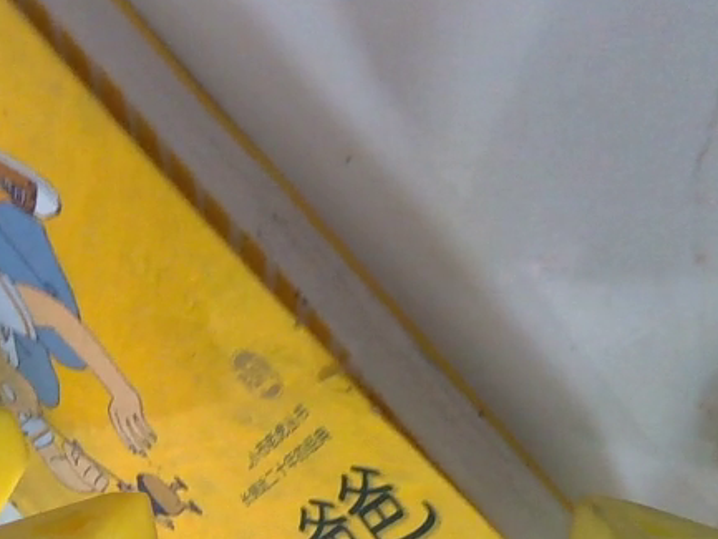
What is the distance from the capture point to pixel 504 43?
0.266 feet

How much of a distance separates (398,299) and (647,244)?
0.038 metres

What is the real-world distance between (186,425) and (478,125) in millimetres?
70

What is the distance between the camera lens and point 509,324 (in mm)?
99

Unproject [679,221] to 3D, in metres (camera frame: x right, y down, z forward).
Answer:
(0.040, -0.006, 0.082)

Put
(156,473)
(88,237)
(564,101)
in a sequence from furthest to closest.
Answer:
(156,473) → (88,237) → (564,101)

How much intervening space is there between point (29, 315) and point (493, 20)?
95 millimetres

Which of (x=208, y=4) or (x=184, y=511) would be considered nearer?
(x=208, y=4)

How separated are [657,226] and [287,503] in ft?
0.238

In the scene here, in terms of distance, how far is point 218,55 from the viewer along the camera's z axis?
0.099m

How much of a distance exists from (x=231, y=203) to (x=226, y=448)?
0.146 feet

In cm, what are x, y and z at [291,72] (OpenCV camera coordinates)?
(-1.0, -2.9, 9.5)

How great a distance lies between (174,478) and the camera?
0.122 m

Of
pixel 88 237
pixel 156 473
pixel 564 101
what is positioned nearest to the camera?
pixel 564 101

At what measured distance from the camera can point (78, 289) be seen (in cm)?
10.9

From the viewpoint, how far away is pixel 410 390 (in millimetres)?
95

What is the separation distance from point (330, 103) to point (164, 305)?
0.132ft

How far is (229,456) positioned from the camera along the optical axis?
11.1 centimetres

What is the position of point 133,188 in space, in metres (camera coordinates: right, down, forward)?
(-0.032, -0.012, 0.093)

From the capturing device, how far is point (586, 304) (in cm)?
9.2

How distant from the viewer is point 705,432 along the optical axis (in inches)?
3.66

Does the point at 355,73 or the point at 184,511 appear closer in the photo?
the point at 355,73

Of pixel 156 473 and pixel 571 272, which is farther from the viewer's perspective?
pixel 156 473
